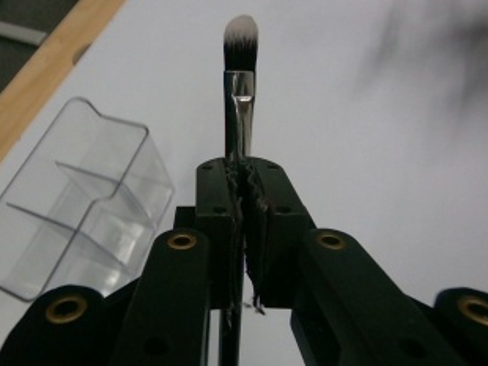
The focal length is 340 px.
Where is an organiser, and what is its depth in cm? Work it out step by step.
Position in the image: (90, 215)
Edge pixels: (24, 298), (145, 127)
Size in the image = sqrt((145 - 24)**2 + (298 - 127)**2) = 209 px
Physical size ~ 12.9 cm
Distance = focal length * physical size / size in the image = 340 * 12.9 / 209 = 21.0 cm
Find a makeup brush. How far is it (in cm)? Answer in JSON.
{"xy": [240, 79], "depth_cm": 8.9}
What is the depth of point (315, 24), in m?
0.39
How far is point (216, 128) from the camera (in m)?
0.34
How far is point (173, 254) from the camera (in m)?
0.07
